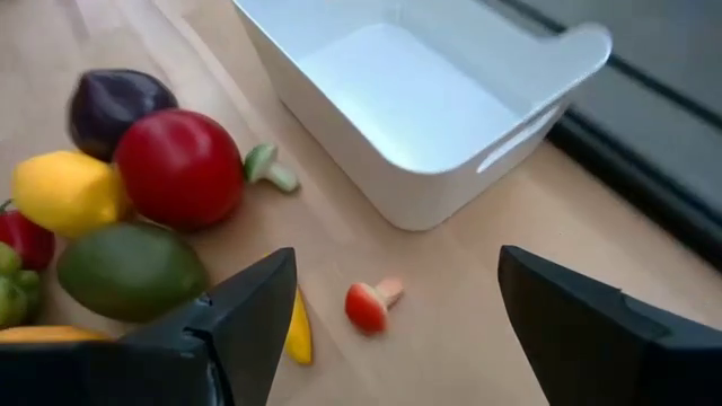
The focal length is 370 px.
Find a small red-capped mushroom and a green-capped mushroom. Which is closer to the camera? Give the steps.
Small red-capped mushroom: pixel (369, 300), depth ≈ 19.1 cm
Green-capped mushroom: pixel (262, 167), depth ≈ 23.1 cm
Comparison: 19.1 < 23.1
Closer: small red-capped mushroom
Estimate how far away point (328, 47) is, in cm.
31.0
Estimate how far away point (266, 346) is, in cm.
8.4
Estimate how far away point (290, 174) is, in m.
0.24
